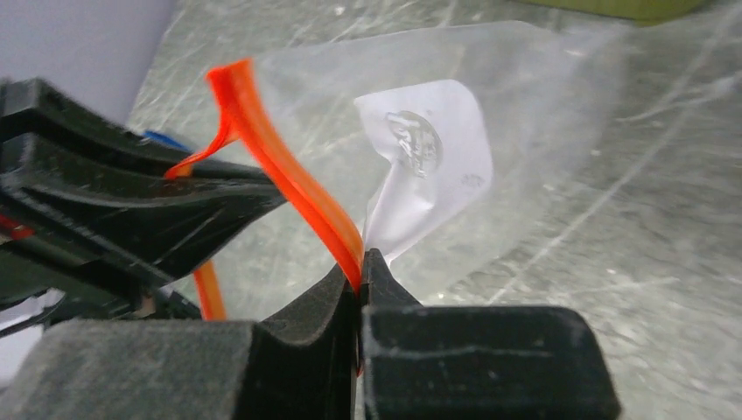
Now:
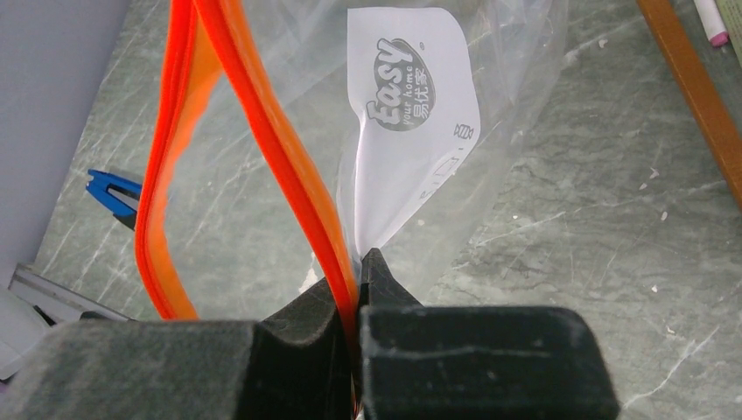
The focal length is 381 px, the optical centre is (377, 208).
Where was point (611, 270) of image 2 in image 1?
[724, 360]
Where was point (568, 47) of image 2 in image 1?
[721, 72]
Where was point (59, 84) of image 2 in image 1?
[123, 33]
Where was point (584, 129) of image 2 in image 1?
[722, 182]
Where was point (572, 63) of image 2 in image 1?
[723, 93]
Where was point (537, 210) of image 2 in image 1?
[640, 268]
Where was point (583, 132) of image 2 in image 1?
[719, 184]
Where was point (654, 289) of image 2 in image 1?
out of view
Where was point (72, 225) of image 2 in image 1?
hidden
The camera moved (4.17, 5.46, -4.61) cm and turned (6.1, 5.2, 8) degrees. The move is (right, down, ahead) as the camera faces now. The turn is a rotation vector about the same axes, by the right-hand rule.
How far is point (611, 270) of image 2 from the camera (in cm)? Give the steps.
Match in image 1: (724, 360)
Lens distortion: small
With the camera's turn undone = (724, 360) rotated by (-6.1, -5.2, -8) degrees = (697, 348)
Parallax in x = 697 − 611 = 86 px
Pixels from centre = 697 − 377 = 320 px
Depth = (focal length × move right − pixels from centre × move ahead) / parallax = (381 × 4.17 − 320 × (-4.61)) / 86 = (1588.77 − (-1475.2)) / 86 = 3063.97 / 86 = 35.6 cm
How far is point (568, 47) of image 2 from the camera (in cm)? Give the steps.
Match in image 1: (721, 72)
Lens distortion: small
With the camera's turn undone = (721, 72) rotated by (-6.1, -5.2, -8) degrees = (636, 85)
Parallax in x = 636 − 568 = 68 px
Pixels from centre = 636 − 377 = 259 px
Depth = (focal length × move right − pixels from centre × move ahead) / parallax = (381 × 4.17 − 259 × (-4.61)) / 68 = (1588.77 − (-1193.99)) / 68 = 2782.76 / 68 = 40.9 cm
